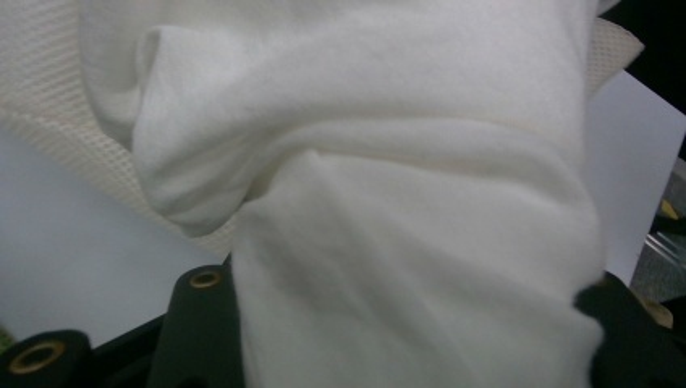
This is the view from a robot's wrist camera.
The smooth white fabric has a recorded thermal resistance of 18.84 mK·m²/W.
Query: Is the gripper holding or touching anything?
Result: It appears to be touching or holding the smooth white fabric between its dark fingers.
Query: Give me the depth of the spot at pixel [368, 92].
Result: 0.07 m or so.
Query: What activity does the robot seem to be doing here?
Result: It seems to be handling or folding soft white fabric.
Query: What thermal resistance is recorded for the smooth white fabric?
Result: Its recorded thermal resistance is 18.84 mK·m²/W.
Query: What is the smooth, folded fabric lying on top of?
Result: A textured, mesh-like fabric
